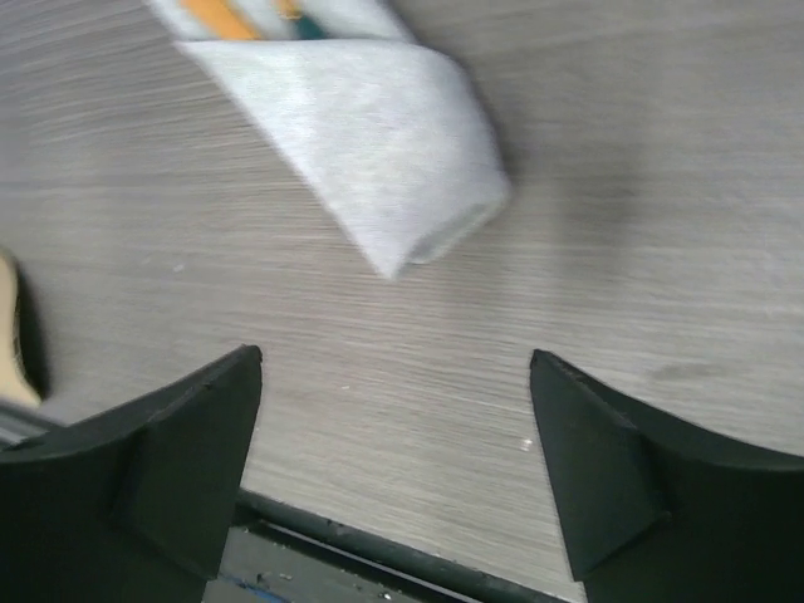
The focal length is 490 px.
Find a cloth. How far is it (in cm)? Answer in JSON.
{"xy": [374, 118], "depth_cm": 21.2}
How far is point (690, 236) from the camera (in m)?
0.197
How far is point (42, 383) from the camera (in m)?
0.472
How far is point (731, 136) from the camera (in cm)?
18.2
